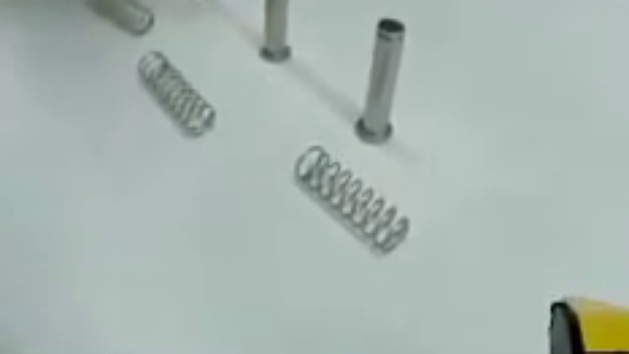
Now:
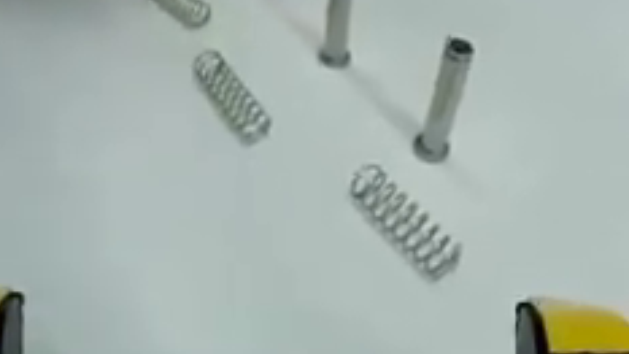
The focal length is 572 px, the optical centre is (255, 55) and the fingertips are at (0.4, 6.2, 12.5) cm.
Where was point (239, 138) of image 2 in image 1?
[184, 132]
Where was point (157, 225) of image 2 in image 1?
[109, 218]
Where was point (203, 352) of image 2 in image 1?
[159, 336]
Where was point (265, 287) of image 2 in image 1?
[216, 269]
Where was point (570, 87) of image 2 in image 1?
[512, 68]
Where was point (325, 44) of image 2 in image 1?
[265, 40]
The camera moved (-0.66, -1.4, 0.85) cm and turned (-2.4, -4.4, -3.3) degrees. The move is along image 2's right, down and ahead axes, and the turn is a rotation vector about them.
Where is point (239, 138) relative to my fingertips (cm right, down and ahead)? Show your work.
Same point in image 1: (184, 132)
Lens distortion: small
Without the rotation = (184, 132) rotated by (2.4, 4.4, 3.3) degrees = (225, 104)
Shift in y = 104 - 138 = -34 px
Pixels from centre = 104 - 55 = 49 px
Depth = (focal length · move down - pixels from centre · move ahead) / shift = (572 · (-1.4) - 49 · 0.85) / (-34) = (-800.8 - 41.65) / (-34) = -842.45 / (-34) = 24.8 cm
Right of the camera = (x - centre x) · depth / focal length = (239 - 255) · 24.8 / 572 = -0.7 cm
Down from the camera = (y - centre y) · depth / focal length = (138 - 55) · 24.8 / 572 = 3.6 cm
From the fingertips = (right, down, depth) - fingertips = (-0.7, 3.6, 24.8) - (0.4, 6.2, 12.5) = (-1.1, -2.6, 12.3) cm
Between the fingers? no
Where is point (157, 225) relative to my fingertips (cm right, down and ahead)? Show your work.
Same point in image 1: (109, 218)
Lens distortion: small
Without the rotation = (109, 218) rotated by (2.4, 4.4, 3.3) degrees = (148, 183)
Shift in y = 183 - 225 = -42 px
Pixels from centre = 183 - 55 = 128 px
Depth = (focal length · move down - pixels from centre · move ahead) / shift = (572 · (-1.4) - 128 · 0.85) / (-42) = (-800.8 - 108.8) / (-42) = -909.6 / (-42) = 21.7 cm
Right of the camera ≈ -3.9 cm
Down from the camera ≈ 6.7 cm
From the fingertips = (right, down, depth) - fingertips = (-3.9, 6.7, 21.7) - (0.4, 6.2, 12.5) = (-4.3, 0.5, 9.2) cm
Between the fingers? no
